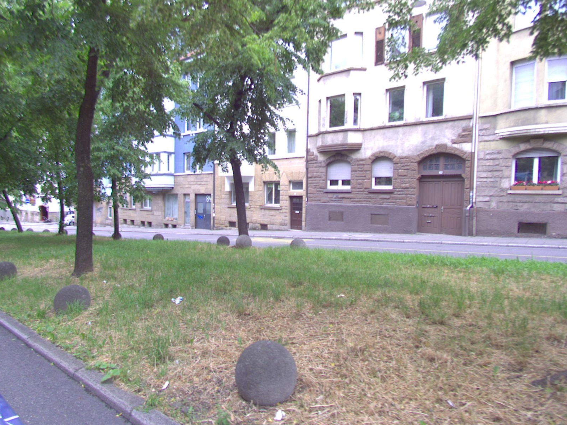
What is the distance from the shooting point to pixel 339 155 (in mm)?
20063

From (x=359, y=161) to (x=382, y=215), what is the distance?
3123 mm

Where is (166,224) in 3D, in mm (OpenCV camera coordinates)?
(-10368, 1005, 30829)

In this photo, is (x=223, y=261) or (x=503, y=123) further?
(x=503, y=123)

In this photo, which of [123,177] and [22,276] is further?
[123,177]

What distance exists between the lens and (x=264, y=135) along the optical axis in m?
11.8

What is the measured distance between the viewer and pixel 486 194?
15.8 meters

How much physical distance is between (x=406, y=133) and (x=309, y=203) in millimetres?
6587

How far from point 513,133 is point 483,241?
4576 mm

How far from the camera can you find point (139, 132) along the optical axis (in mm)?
5933

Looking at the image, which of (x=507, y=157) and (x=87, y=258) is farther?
(x=507, y=157)

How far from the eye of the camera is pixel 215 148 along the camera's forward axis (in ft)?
39.4

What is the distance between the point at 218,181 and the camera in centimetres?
2650

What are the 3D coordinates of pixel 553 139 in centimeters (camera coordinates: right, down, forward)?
(1049, -279, 1443)

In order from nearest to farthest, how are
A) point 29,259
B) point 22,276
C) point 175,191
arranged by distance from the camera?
point 22,276
point 29,259
point 175,191

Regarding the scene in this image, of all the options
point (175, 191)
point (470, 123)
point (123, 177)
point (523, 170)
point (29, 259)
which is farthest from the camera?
point (175, 191)

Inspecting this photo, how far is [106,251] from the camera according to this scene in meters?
9.95

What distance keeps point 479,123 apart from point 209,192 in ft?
60.0

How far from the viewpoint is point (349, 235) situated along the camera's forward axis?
18.2 m

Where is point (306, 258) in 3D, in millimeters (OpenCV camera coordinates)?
(455, 928, 7351)

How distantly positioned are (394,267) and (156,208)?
95.7ft

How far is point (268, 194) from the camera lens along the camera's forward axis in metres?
24.5

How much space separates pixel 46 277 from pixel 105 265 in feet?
3.67
